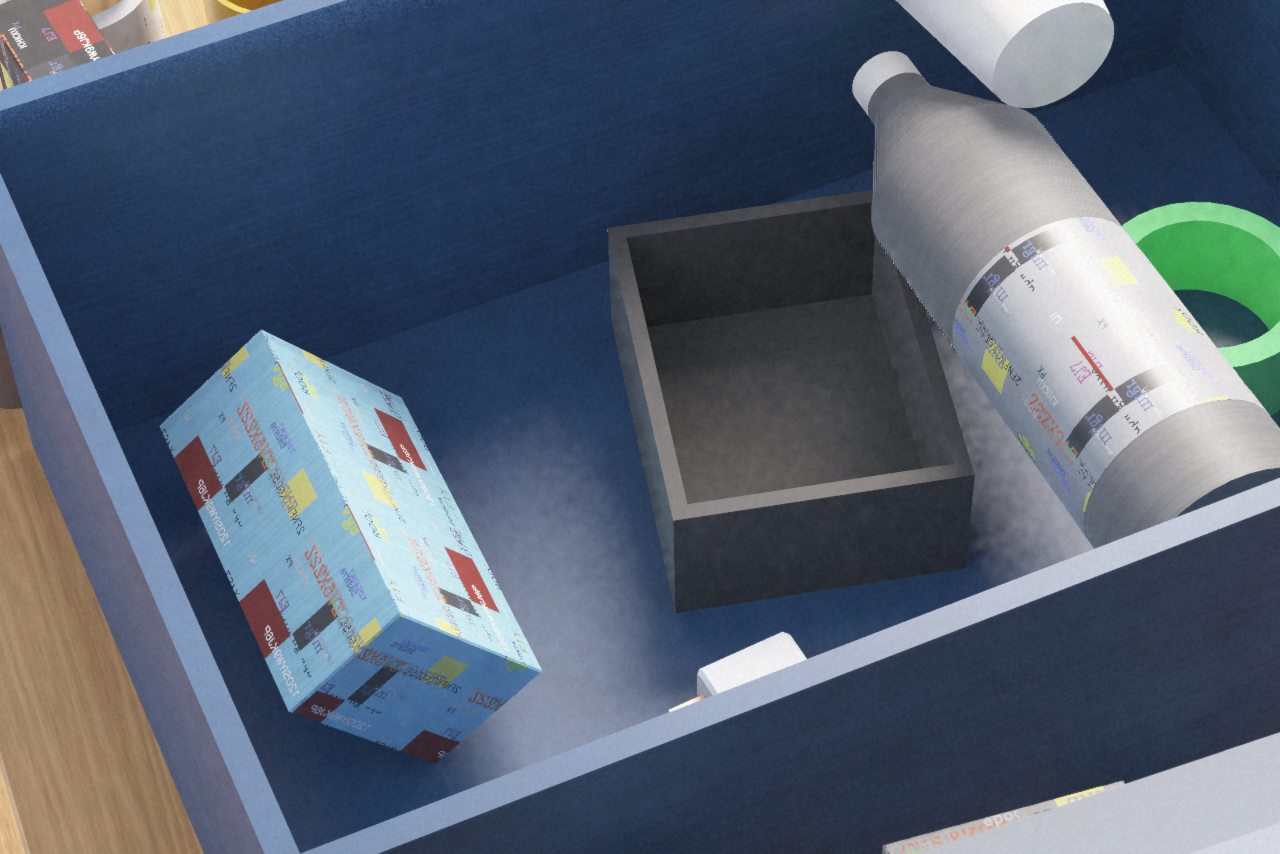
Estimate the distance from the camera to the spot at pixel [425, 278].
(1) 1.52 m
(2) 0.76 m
(1)
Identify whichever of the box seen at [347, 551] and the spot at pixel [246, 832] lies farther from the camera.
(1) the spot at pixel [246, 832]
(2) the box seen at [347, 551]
(2)
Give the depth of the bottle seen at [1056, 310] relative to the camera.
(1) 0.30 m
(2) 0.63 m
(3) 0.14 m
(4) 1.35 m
(4)
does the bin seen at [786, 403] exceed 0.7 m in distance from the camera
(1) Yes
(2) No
(1)
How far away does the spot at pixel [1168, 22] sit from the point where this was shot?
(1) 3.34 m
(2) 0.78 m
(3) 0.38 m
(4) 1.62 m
(4)
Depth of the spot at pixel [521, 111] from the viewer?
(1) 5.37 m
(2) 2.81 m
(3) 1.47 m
(3)
